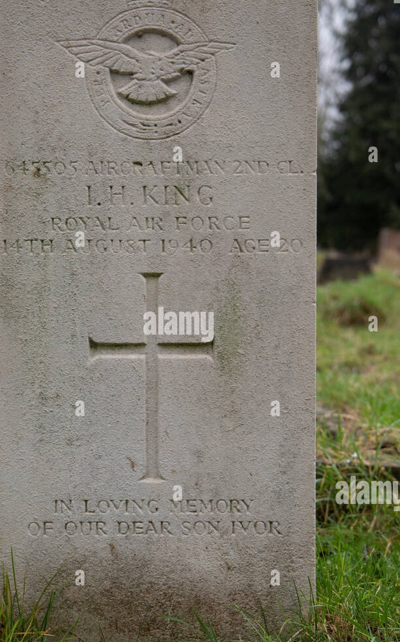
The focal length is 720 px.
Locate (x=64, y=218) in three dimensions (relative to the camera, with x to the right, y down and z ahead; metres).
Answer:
(-0.49, -0.37, 2.61)

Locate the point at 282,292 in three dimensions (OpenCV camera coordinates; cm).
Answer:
(30, -10, 264)

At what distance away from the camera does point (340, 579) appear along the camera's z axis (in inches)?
110

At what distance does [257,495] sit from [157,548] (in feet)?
1.37

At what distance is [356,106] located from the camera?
24274 mm

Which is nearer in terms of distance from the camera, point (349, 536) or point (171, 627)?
point (171, 627)

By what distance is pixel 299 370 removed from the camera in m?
2.65

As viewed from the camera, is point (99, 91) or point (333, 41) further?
point (333, 41)

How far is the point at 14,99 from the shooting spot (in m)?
2.60

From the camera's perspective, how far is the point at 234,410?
8.67 ft

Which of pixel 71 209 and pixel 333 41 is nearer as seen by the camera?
pixel 71 209

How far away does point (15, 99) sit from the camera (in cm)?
260

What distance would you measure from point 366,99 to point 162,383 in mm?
23631

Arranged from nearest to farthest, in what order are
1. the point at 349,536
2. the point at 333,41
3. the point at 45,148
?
the point at 45,148
the point at 349,536
the point at 333,41

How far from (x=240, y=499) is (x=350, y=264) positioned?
11.7 meters

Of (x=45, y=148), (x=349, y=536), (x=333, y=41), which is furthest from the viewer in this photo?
(x=333, y=41)

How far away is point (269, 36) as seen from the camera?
2614 millimetres

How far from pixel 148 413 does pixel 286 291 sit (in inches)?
26.7

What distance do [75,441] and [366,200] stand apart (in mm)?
23510

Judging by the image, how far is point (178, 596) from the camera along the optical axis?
2.63 metres

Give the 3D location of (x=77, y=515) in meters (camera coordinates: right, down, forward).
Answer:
(-0.45, 0.72, 2.62)

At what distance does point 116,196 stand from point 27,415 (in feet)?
2.82

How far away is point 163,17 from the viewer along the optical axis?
260 cm
